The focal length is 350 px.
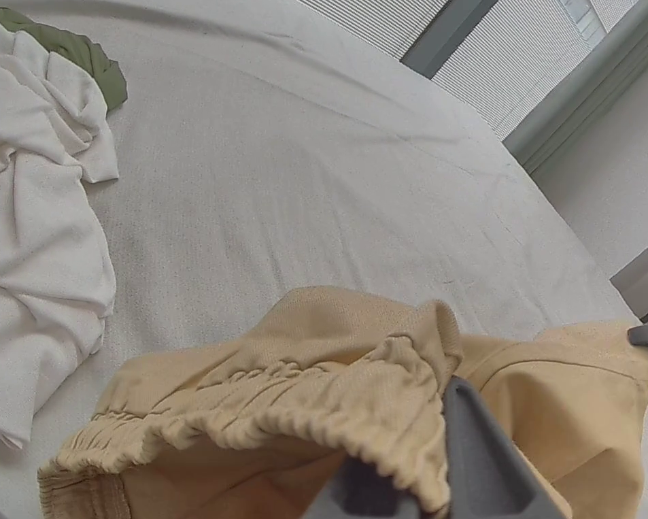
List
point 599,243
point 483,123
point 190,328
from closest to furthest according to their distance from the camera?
1. point 190,328
2. point 483,123
3. point 599,243

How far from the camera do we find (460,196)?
59.2 centimetres

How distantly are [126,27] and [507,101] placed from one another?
5.418 ft

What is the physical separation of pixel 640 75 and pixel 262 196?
2193 millimetres

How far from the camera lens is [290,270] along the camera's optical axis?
0.974 feet

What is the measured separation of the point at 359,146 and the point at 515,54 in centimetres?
129.9

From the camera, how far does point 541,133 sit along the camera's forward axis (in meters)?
1.507

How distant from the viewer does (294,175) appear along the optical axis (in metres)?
0.375

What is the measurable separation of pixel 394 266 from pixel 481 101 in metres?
1.448

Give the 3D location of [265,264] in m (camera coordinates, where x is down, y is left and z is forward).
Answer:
(0.004, 0.046, 0.288)

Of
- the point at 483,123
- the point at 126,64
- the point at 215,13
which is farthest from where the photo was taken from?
the point at 483,123

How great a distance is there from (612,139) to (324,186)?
1952 millimetres

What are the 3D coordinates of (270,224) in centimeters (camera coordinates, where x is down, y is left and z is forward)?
(-3.0, 4.7, 31.6)

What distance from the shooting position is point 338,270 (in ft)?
1.070

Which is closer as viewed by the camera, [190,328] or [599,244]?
[190,328]

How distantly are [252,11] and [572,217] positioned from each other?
187.9cm

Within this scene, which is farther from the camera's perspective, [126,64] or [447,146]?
[447,146]

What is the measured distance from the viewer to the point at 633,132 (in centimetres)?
132.5

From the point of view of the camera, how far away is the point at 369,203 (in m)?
0.417

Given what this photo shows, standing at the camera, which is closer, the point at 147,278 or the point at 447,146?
the point at 147,278

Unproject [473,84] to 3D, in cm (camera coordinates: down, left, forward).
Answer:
(-78.4, -64.5, 134.7)

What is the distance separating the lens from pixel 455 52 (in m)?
1.208

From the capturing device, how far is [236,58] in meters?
0.451
